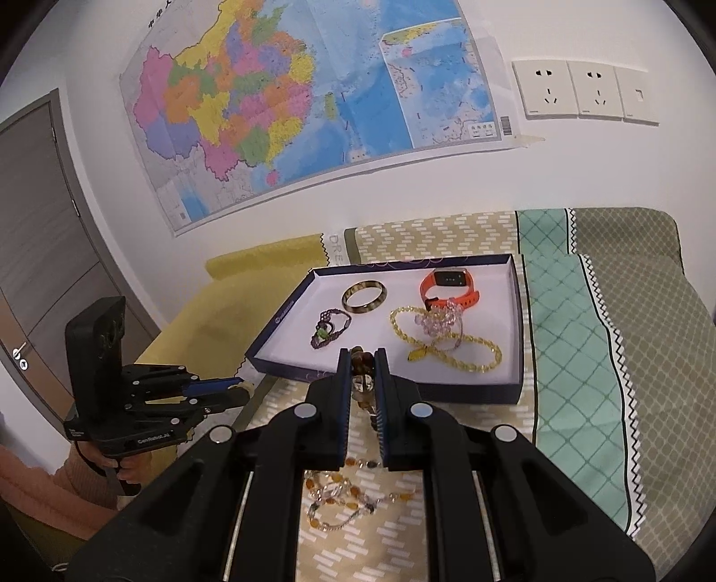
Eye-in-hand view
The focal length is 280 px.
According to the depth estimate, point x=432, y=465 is 5.2 cm from the camera.
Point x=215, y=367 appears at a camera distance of 35.5 cm.
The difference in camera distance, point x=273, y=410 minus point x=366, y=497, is 10.1 cm.
